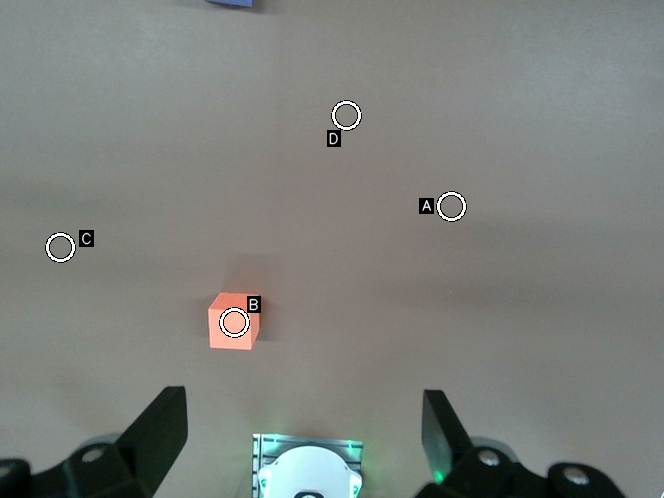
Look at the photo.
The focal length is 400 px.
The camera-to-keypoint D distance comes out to 535 mm.
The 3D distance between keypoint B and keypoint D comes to 325 mm.
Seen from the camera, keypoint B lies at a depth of 571 mm.
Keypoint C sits 598 mm from the camera.
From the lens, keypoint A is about 573 mm away.
